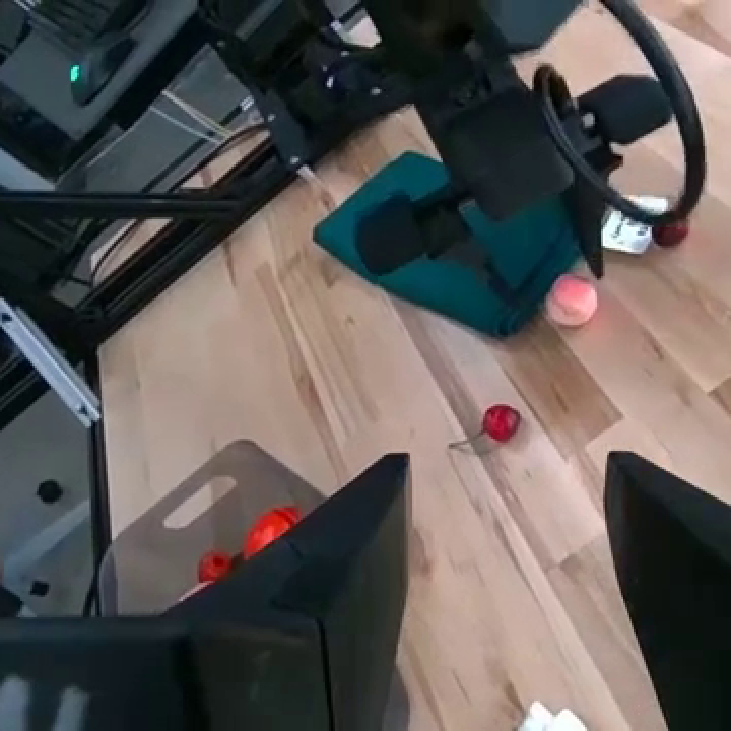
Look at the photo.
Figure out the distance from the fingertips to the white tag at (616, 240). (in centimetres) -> 37 cm
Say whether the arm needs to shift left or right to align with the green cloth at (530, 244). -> Right
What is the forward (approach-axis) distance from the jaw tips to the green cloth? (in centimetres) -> 38 cm
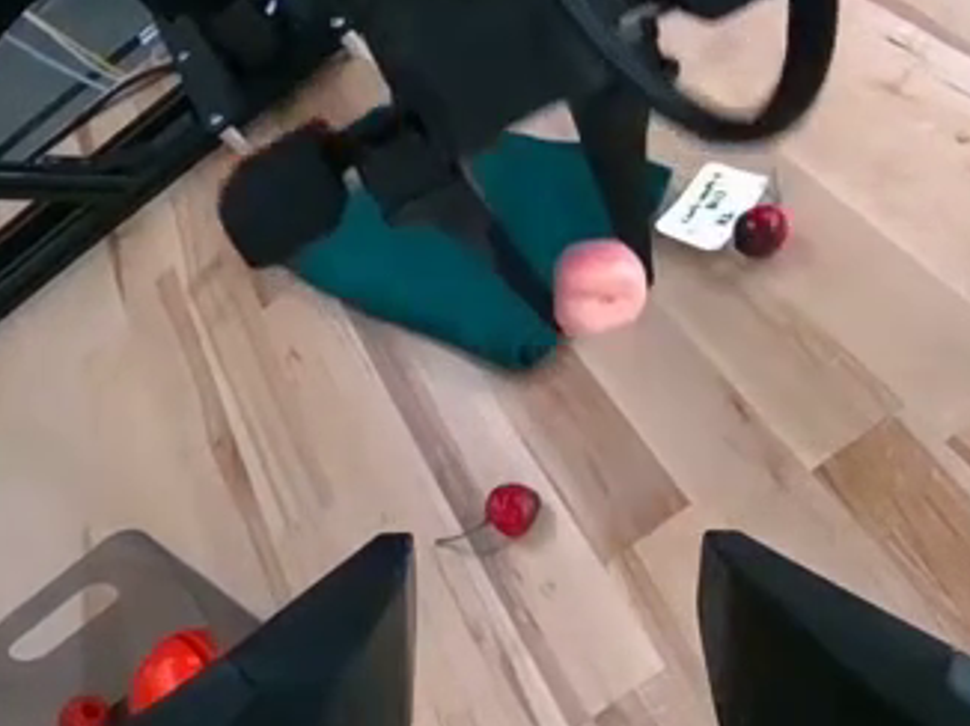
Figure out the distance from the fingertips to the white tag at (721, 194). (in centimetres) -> 38 cm
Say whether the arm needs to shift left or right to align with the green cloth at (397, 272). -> Left
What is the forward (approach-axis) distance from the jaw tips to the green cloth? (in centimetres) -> 42 cm
